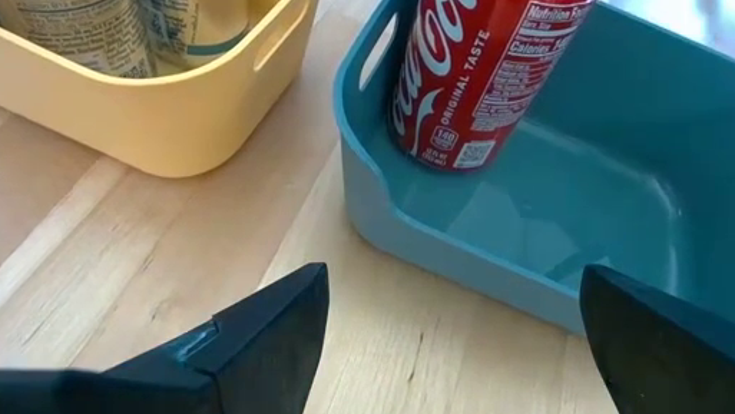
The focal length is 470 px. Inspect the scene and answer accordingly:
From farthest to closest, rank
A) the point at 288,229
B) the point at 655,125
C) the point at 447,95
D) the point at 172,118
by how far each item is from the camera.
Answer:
the point at 655,125
the point at 288,229
the point at 447,95
the point at 172,118

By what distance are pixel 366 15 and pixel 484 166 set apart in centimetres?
13.8

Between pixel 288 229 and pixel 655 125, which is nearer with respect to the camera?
pixel 288 229

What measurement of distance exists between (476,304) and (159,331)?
136 millimetres

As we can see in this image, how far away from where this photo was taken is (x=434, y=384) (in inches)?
7.64

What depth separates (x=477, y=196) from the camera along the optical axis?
0.797 ft

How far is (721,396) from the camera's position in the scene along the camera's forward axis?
59 millimetres

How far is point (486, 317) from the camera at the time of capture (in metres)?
0.212

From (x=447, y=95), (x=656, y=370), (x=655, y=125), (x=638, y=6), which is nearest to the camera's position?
(x=656, y=370)

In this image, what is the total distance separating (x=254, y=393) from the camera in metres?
0.071

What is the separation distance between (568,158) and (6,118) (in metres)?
0.291

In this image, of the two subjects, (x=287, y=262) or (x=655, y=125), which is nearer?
(x=287, y=262)

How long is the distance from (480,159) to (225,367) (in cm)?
19.2

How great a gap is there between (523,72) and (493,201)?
0.264 feet

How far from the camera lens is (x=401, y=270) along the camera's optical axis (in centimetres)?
21.8

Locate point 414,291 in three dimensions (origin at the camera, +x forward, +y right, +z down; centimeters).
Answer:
(21.4, 2.2, 3.9)

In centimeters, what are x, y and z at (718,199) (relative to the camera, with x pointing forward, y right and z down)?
(23.4, 18.8, -0.4)

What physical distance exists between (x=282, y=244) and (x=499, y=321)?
0.349 feet

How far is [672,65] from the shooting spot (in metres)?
0.221

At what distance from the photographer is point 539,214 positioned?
244 millimetres

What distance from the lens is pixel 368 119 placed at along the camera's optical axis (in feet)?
0.758

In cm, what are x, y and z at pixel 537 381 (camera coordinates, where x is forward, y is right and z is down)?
(20.1, 7.6, 7.8)

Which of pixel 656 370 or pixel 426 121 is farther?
pixel 426 121
